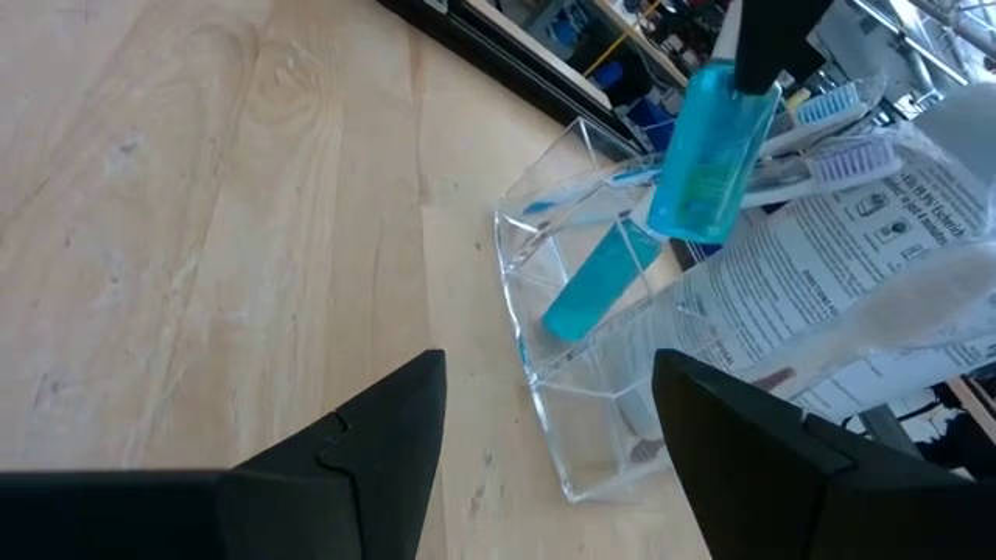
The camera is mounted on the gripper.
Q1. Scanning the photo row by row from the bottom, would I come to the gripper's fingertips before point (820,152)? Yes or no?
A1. Yes.

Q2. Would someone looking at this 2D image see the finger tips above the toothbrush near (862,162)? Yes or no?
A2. No.

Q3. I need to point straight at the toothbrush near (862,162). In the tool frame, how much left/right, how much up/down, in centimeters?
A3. 13.7 cm right, 3.0 cm up.

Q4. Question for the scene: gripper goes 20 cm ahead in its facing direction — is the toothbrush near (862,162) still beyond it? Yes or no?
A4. No.

